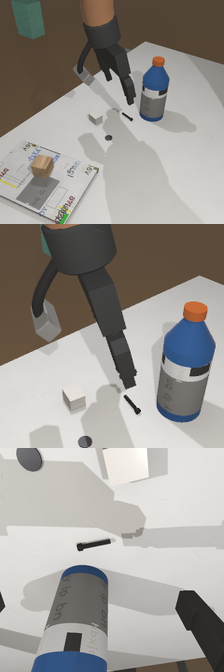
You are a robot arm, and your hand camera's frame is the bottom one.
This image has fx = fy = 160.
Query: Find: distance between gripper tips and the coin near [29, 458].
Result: Around 5.0 inches.
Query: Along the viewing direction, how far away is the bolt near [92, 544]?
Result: Around 7.2 inches.
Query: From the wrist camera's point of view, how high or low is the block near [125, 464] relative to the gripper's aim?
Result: Up 3.1 inches.
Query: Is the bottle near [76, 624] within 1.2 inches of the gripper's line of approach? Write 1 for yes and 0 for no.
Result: 0
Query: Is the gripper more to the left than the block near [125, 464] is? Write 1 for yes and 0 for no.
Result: 1
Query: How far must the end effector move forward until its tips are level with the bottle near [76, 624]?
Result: Around 1.2 inches.
